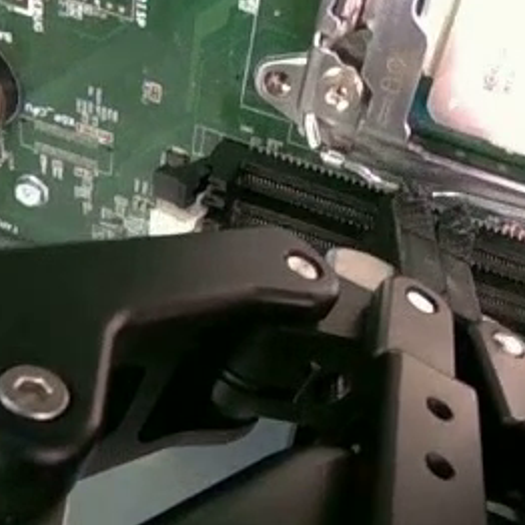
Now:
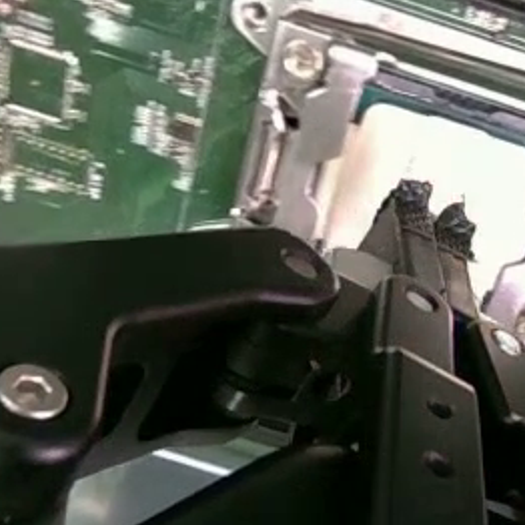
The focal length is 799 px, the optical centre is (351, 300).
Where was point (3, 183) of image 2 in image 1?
[30, 7]
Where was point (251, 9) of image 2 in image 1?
out of view
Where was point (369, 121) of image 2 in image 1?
out of view
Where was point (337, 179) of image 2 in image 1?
out of view
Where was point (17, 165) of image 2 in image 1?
out of view
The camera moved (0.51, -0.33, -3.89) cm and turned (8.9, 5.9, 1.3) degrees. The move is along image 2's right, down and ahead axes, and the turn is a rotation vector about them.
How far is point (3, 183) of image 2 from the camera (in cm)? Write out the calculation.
In image 1: (30, 7)
Lens distortion: small
With the camera's turn undone = (30, 7) rotated by (-8.9, -5.9, -1.3) degrees = (-59, 139)
Shift in x = -59 - 3 = -62 px
Pixels from centre = -59 - 351 = -410 px
Depth = (focal length * move right - pixels from centre * move ahead) / shift = (799 * 0.51 - (-410) * (-3.89)) / (-62) = (407.49 - 1594.9) / (-62) = -1187.41 / (-62) = 19.2 cm
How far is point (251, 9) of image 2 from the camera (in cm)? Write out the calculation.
In image 1: out of view, so can't triangulate
Estimated depth: about 16.5 cm
